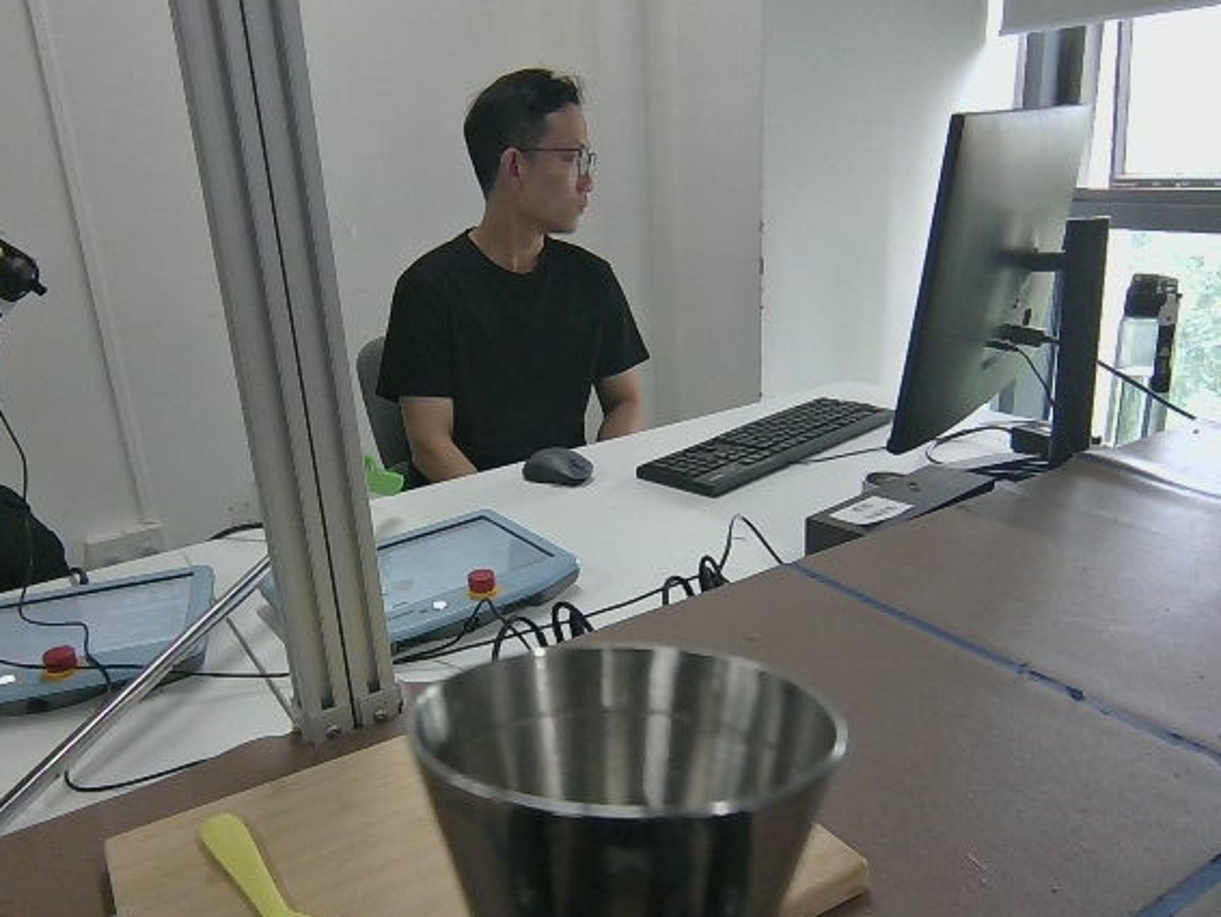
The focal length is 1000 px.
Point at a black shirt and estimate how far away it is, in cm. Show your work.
Location: (503, 341)
Edge pixels: (411, 266), (588, 400)
Apparent size = sqrt((588 - 411)^2 + (400 - 266)^2) = 222 px
Real size ≈ 41.2 cm
Depth = focal length * real size / apparent size = 1000 * 41.2 / 222 = 185.6 cm
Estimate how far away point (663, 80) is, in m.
2.460
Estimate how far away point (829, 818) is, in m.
0.548
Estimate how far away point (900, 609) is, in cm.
76.8
